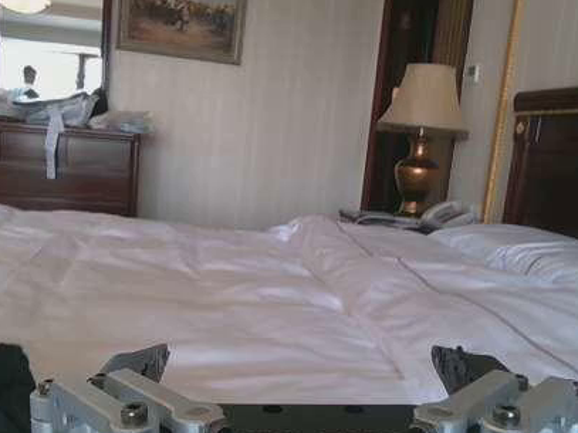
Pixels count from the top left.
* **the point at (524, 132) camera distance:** 2.2 metres
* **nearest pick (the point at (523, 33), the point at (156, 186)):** the point at (523, 33)
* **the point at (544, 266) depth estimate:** 1.5 metres
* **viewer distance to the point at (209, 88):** 3.7 metres
